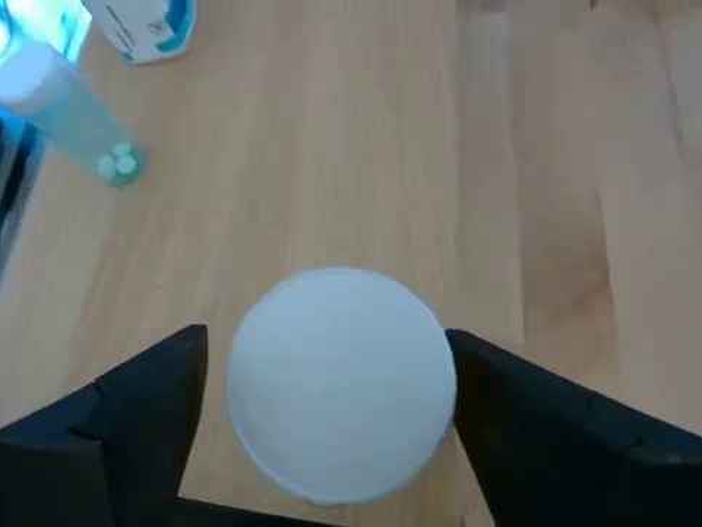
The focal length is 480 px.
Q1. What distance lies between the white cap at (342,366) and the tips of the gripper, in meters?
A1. 0.023 metres

